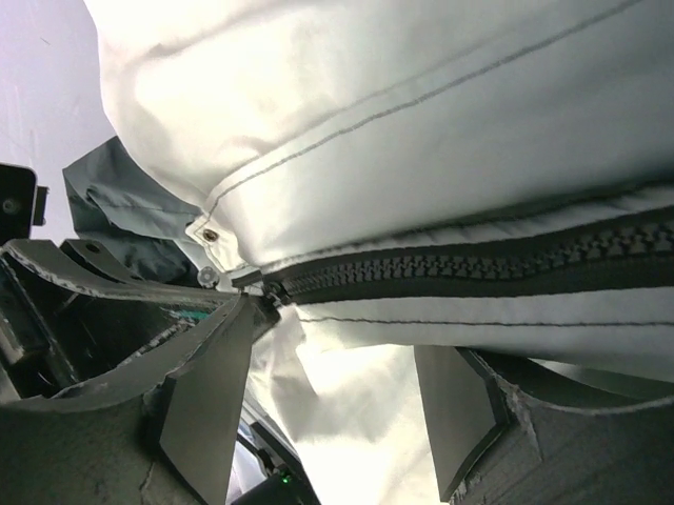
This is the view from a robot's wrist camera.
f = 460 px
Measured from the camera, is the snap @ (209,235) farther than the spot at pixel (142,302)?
yes
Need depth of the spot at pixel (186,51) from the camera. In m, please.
0.181m
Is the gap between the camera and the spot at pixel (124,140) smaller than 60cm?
yes
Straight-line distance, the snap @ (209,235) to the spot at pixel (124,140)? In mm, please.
97mm
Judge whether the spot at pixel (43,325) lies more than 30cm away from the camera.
no
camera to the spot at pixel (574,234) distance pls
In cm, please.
9.2cm
